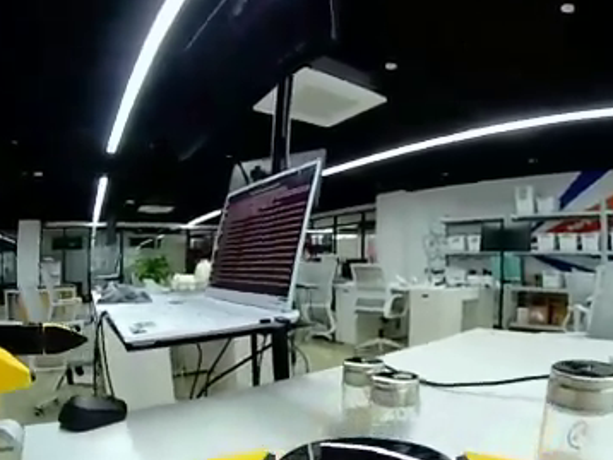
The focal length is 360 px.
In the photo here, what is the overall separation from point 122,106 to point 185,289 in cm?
198.4

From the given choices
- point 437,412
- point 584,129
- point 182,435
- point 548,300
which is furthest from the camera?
point 548,300

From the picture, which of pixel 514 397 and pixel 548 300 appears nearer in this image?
pixel 514 397

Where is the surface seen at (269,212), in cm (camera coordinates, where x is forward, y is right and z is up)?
(65.9, -6.7, 3.2)

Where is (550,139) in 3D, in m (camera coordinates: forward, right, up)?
(3.974, 3.170, 1.383)

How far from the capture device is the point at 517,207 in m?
4.692

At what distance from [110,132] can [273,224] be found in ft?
13.745

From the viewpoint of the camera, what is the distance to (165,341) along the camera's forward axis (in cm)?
41.6

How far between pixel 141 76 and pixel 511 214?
5.015m

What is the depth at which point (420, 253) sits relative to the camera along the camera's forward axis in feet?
17.684

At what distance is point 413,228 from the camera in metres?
5.506

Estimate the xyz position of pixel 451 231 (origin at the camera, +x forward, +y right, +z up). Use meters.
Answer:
(5.200, 2.181, 0.016)

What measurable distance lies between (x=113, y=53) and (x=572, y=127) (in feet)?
16.392

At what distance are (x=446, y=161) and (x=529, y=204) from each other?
4.658ft

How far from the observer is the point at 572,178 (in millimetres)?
4246

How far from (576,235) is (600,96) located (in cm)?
215.1

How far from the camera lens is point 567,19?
6.024 feet

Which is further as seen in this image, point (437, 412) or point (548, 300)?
point (548, 300)

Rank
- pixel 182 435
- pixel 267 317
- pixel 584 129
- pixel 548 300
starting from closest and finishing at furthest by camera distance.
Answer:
pixel 182 435 → pixel 267 317 → pixel 584 129 → pixel 548 300

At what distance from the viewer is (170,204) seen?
5.189 meters

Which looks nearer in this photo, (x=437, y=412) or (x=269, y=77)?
(x=437, y=412)

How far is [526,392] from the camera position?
43.8 centimetres

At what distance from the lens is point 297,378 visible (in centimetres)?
59.2
